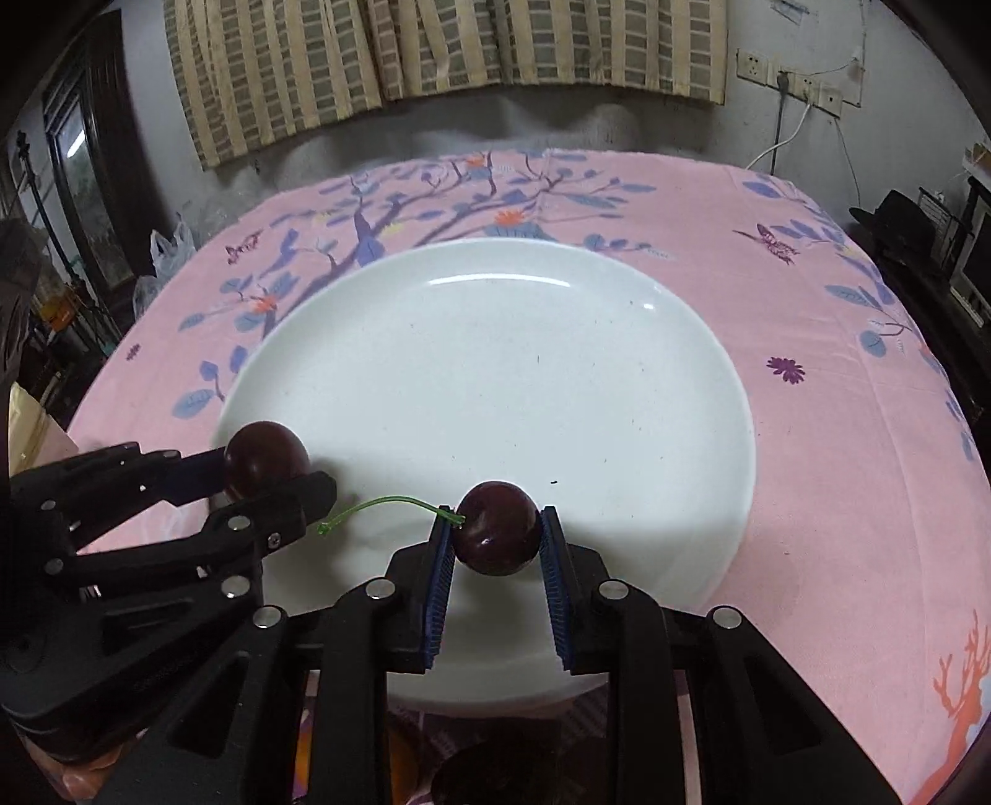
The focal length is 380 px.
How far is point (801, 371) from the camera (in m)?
0.181
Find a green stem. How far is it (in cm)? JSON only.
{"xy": [452, 518], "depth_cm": 10.8}
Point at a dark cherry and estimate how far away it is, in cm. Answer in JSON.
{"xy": [497, 540], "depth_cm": 10.5}
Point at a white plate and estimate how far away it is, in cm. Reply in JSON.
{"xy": [545, 367], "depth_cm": 20.0}
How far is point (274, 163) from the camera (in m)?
0.810
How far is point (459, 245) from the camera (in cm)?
23.6
